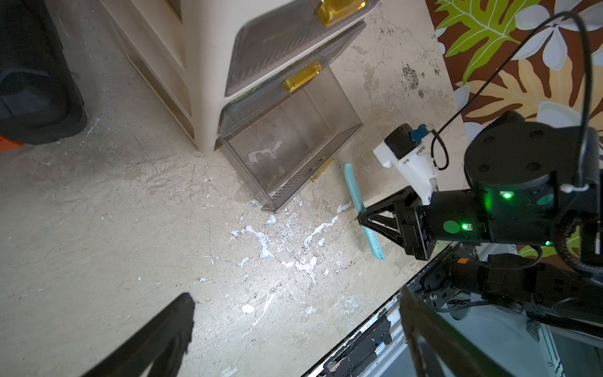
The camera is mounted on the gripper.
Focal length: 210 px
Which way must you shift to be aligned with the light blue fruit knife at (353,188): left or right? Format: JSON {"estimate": "right"}
